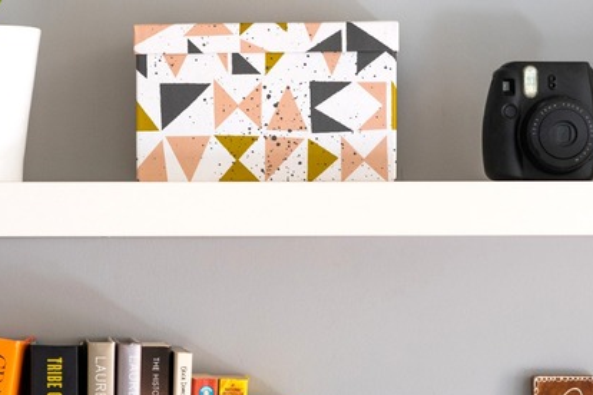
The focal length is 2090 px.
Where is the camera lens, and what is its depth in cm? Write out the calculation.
Position in the image: (560, 135)
Edge pixels: (557, 172), (565, 98)
Size in the image = √((565 − 557)² + (172 − 98)²) = 74 px
Physical size ≈ 7.3 cm
Distance = focal length × physical size / size in the image = 2090 × 7.3 / 74 = 206.2 cm
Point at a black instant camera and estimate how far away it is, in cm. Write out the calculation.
Position in the image: (542, 122)
Edge pixels: (512, 179), (573, 62)
Size in the image = √((573 − 512)² + (179 − 62)²) = 132 px
Physical size ≈ 13.0 cm
Distance = focal length × physical size / size in the image = 2090 × 13.0 / 132 = 205.8 cm
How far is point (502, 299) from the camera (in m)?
2.191
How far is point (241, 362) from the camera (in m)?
2.183
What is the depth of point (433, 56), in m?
2.184
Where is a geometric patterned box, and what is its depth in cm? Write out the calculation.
Position in the image: (267, 102)
Edge pixels: (138, 102), (396, 102)
Size in the image = 396 − 138 = 258 px
Physical size ≈ 26.0 cm
Distance = focal length × physical size / size in the image = 2090 × 26.0 / 258 = 210.6 cm
